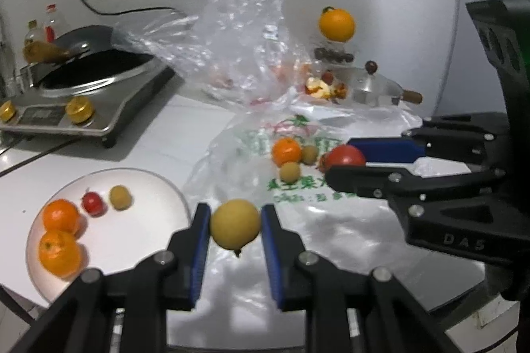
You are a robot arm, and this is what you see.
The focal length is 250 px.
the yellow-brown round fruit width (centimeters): 2.6
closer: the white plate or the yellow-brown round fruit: yellow-brown round fruit
